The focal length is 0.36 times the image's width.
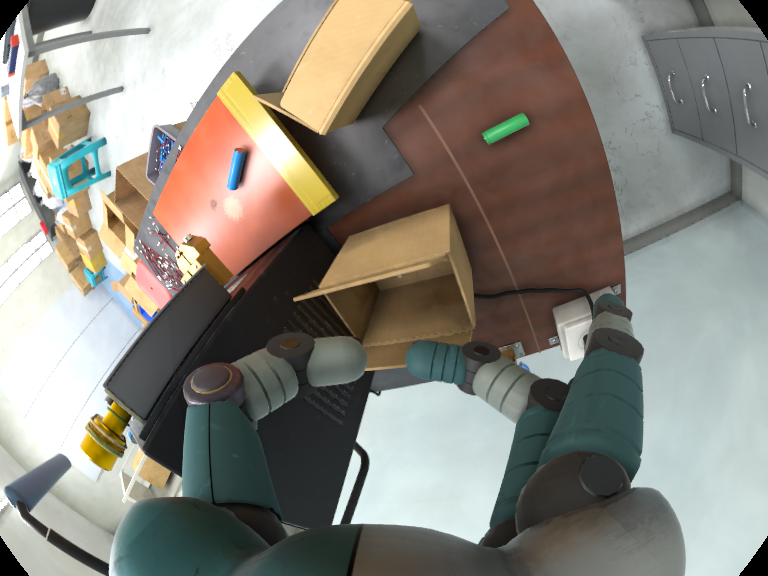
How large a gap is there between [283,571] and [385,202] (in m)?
0.323

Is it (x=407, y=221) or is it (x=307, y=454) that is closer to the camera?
(x=307, y=454)

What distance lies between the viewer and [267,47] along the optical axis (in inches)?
8.02

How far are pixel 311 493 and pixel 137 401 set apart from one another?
0.554ft

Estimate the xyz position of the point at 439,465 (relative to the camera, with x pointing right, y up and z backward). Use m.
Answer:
(0.188, -0.602, -0.787)

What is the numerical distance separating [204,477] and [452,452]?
93.5cm

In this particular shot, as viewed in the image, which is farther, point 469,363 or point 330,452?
point 330,452

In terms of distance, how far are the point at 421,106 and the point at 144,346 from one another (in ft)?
1.054

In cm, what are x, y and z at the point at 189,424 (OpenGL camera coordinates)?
(-8.4, -5.9, -8.8)

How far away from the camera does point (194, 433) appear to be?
82 millimetres

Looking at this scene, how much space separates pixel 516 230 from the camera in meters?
0.297

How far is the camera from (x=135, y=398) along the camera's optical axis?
12.4 centimetres

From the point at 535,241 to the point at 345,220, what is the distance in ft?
0.784

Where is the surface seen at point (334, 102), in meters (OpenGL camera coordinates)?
(-0.036, 0.135, -0.167)

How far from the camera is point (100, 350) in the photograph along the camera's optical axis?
2128mm

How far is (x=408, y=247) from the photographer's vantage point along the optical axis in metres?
0.253

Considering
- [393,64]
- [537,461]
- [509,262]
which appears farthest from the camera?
[509,262]

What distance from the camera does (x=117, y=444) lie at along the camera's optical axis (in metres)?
0.099

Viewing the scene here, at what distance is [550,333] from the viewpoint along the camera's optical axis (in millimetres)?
386

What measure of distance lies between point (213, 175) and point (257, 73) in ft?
0.443

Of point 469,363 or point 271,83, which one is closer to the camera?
point 469,363

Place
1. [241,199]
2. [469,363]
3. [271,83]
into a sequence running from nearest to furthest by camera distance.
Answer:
[469,363] < [271,83] < [241,199]

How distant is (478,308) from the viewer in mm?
384
